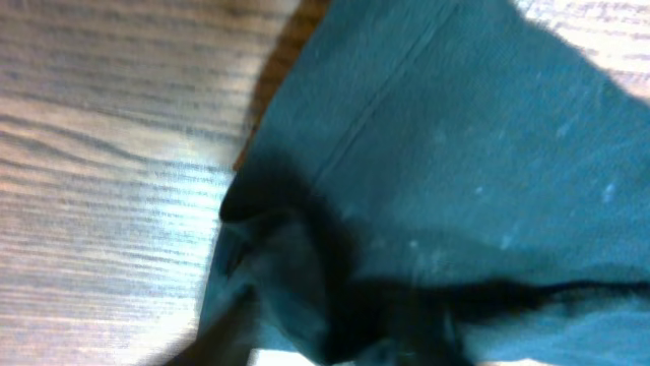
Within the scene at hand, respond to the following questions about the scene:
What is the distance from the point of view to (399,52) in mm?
90

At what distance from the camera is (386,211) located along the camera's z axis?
0.12 m

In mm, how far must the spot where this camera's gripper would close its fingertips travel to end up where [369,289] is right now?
45

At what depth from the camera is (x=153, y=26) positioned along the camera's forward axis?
83 mm

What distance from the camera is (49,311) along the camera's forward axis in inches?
5.32

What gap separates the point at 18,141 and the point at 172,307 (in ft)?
0.28

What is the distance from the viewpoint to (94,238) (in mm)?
117

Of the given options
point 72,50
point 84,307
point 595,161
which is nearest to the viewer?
point 72,50

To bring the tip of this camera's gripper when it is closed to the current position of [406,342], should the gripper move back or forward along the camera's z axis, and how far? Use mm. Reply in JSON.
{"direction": "back", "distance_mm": 17}

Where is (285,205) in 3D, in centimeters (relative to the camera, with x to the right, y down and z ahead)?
(-1.4, 0.8, 11.3)

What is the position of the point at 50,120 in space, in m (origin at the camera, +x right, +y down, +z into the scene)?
(-0.079, -0.018, 0.093)

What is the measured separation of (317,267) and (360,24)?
0.08 meters

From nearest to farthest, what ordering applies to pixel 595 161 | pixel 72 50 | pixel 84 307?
pixel 72 50
pixel 595 161
pixel 84 307

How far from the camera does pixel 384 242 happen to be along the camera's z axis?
0.413 ft

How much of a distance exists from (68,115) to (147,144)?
2.2 cm

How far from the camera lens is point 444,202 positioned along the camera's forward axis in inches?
4.63

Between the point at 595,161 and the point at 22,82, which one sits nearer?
the point at 22,82

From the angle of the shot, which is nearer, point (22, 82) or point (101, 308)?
point (22, 82)

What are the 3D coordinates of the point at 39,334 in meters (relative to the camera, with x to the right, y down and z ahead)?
(-0.125, 0.066, 0.142)

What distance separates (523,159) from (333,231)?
0.228ft

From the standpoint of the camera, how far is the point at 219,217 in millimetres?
117

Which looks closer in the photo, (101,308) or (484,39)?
(484,39)

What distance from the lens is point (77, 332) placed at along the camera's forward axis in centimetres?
14.4

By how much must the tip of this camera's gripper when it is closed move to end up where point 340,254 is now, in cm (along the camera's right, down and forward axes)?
(0.6, -0.7, 3.0)

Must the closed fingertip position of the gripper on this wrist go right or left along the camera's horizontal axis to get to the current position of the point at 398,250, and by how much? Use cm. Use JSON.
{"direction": "right", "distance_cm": 2.9}

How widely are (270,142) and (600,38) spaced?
10.4 cm
